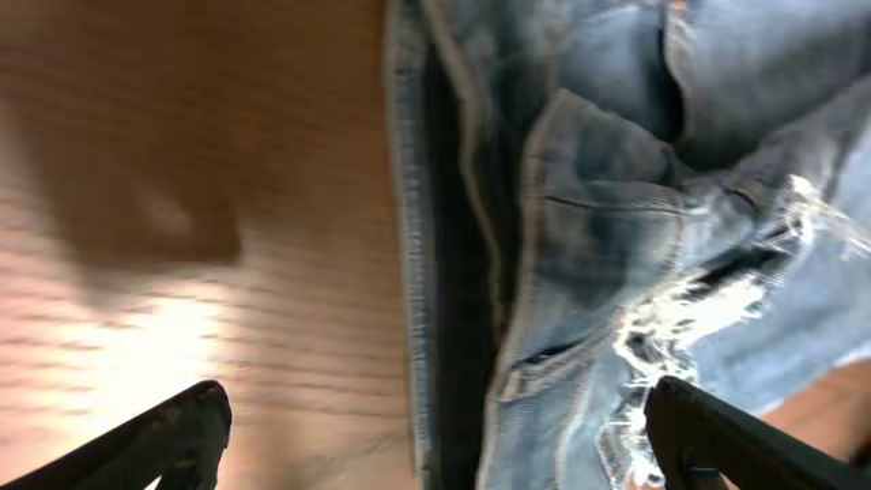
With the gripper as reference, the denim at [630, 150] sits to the right.
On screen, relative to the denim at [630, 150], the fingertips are lower.
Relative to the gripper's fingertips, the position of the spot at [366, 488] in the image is lower.
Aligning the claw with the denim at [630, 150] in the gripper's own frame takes 7.5 cm right and 3.0 cm up.
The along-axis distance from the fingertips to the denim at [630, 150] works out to 10.0 cm.
